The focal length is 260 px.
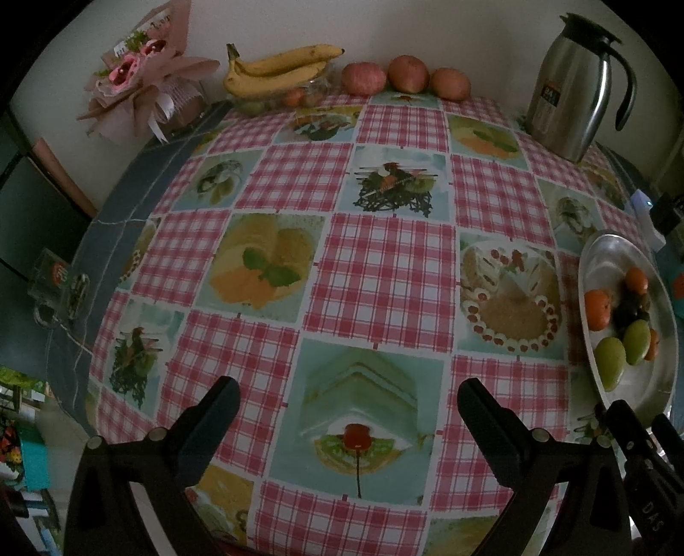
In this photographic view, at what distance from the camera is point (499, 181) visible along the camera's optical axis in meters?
0.260

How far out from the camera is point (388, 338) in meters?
0.207

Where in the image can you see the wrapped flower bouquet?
(141, 90)

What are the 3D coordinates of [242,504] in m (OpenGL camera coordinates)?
(-0.085, -0.167, -0.155)

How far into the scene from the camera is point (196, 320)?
9.11 inches

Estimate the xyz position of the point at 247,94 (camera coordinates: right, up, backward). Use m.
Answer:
(-0.171, 0.356, -0.325)

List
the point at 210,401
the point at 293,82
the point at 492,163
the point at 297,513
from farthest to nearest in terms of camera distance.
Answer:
the point at 293,82, the point at 492,163, the point at 297,513, the point at 210,401

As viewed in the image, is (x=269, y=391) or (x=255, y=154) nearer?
(x=269, y=391)

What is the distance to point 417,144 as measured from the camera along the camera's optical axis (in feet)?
0.964

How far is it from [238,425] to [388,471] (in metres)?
0.124

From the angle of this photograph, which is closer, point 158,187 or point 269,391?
point 269,391

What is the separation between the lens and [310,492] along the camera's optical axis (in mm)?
158

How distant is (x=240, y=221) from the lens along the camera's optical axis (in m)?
0.273

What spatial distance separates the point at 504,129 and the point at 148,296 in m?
0.573

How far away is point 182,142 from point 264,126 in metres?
0.211

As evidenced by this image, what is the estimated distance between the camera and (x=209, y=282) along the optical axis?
247 millimetres

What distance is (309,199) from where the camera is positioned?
273 millimetres

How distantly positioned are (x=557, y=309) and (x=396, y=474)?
21.0 centimetres

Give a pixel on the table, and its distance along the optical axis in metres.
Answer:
[389, 273], 0.229 metres
